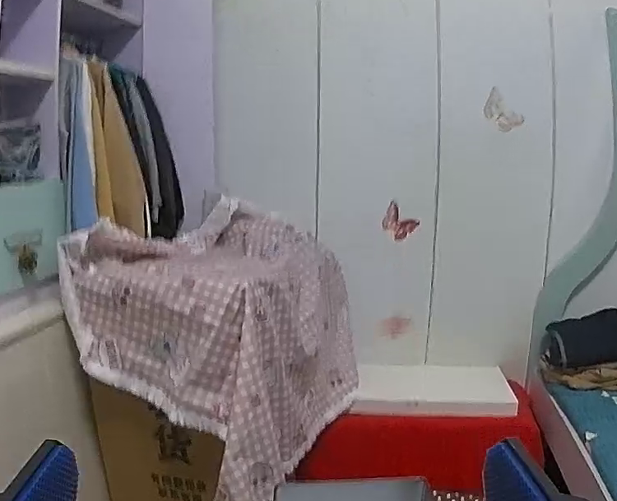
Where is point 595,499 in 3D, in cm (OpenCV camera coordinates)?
(68.8, 56.4, 95.7)

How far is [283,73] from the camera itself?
1.69 meters

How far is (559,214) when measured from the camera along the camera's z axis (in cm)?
160.7

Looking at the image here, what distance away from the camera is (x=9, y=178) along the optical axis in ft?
3.51

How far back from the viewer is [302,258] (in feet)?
4.70

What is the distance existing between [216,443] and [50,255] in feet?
2.02

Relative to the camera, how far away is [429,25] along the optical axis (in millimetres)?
1590

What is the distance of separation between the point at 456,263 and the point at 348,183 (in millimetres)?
457

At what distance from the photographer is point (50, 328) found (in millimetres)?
1019

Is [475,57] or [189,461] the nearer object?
[189,461]

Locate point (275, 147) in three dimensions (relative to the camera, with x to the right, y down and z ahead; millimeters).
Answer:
(-112, -355, 1729)

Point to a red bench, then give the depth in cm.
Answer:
(413, 443), 142.4 cm

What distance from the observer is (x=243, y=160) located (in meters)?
1.75

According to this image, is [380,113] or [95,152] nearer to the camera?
[95,152]

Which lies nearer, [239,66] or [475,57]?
[475,57]

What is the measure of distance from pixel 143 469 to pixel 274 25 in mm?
1468

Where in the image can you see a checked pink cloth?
(217,319)

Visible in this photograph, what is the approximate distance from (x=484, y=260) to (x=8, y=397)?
4.847 feet

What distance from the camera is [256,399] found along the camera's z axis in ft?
3.22
